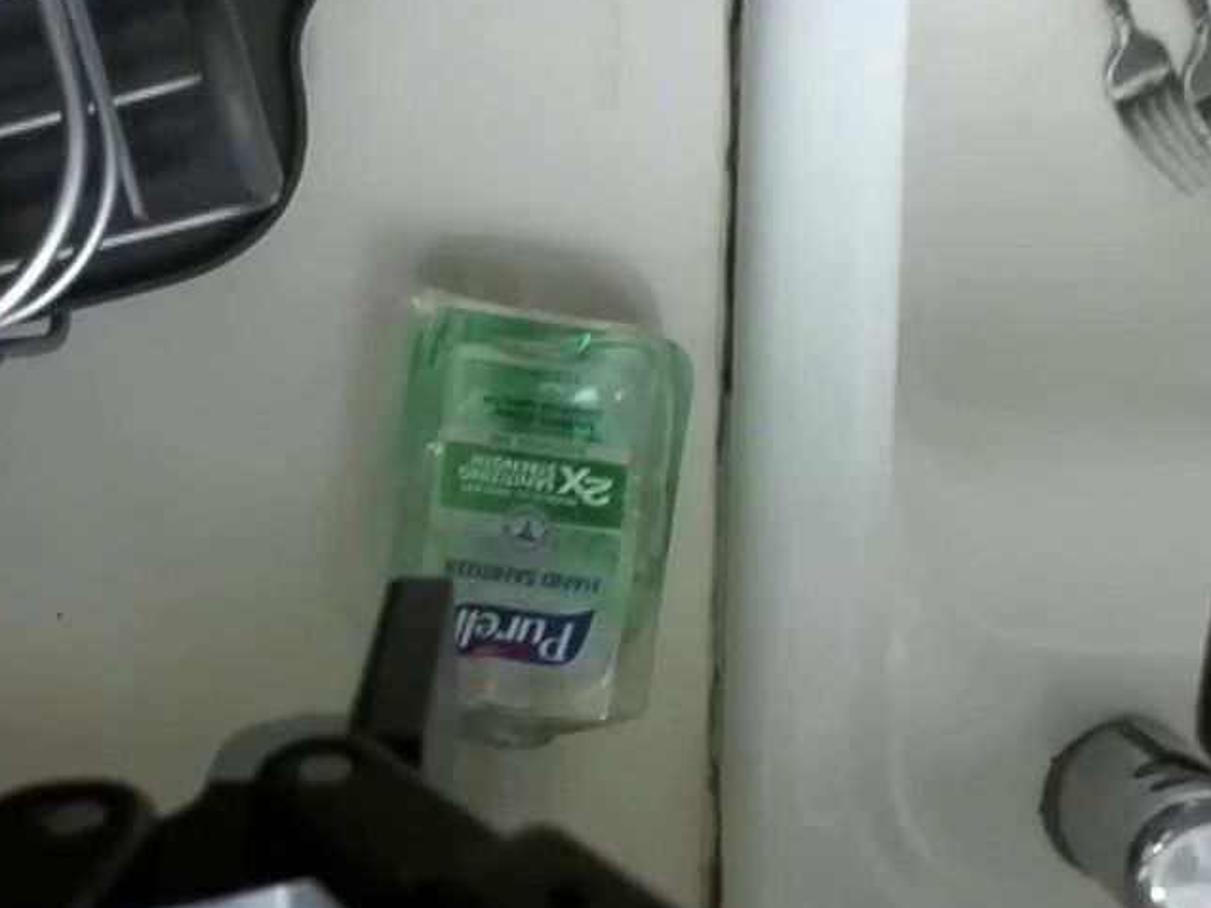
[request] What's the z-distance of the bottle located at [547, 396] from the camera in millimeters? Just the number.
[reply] 347
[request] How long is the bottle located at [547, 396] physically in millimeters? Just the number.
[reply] 109
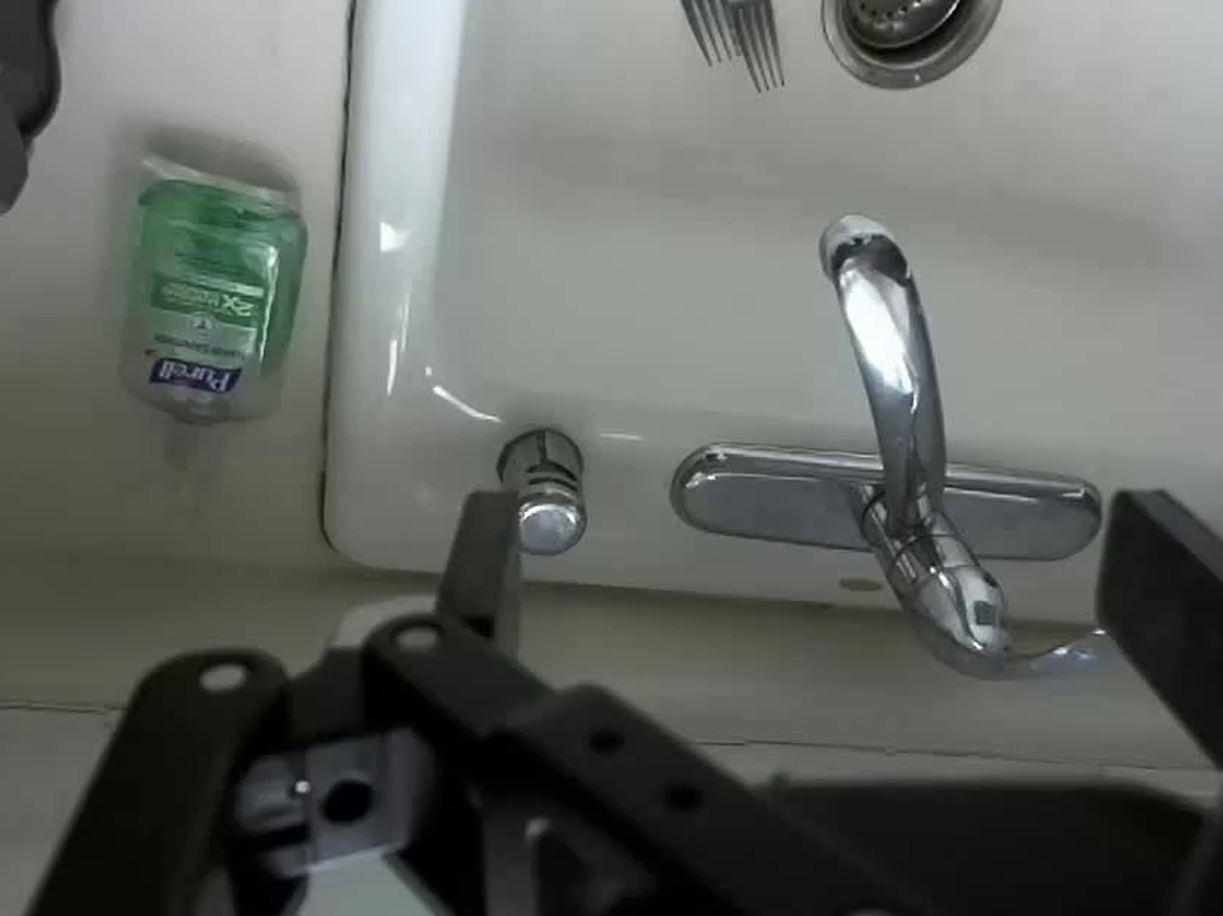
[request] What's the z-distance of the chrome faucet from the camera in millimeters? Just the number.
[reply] 527
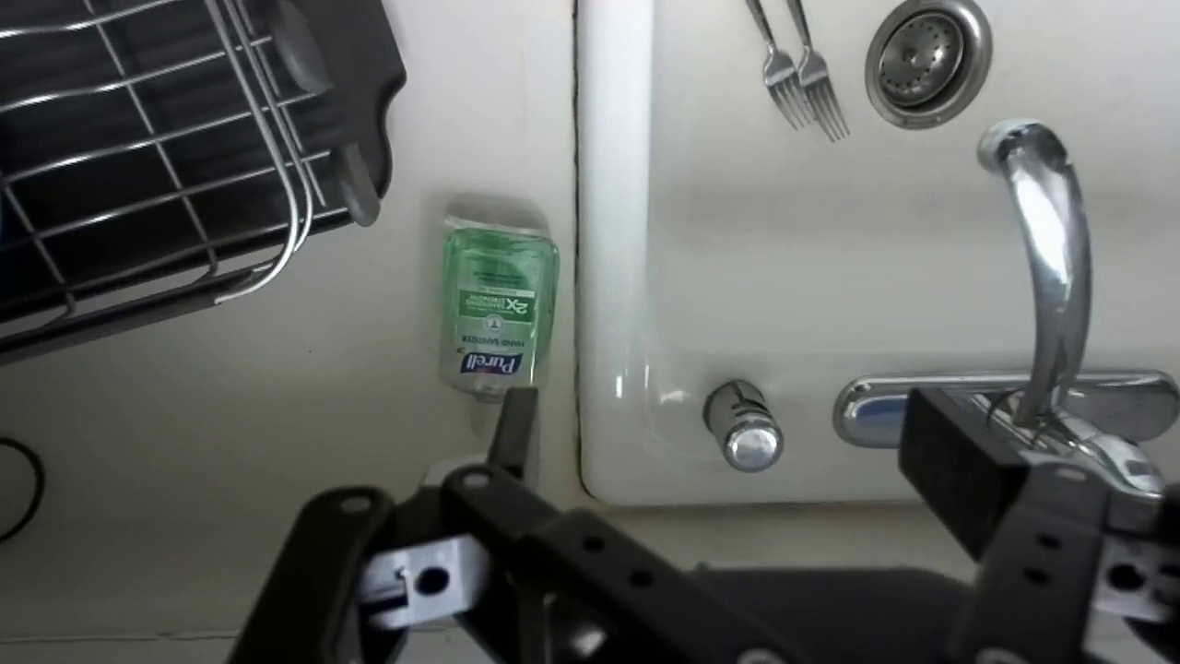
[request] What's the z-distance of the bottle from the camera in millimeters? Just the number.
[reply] 412
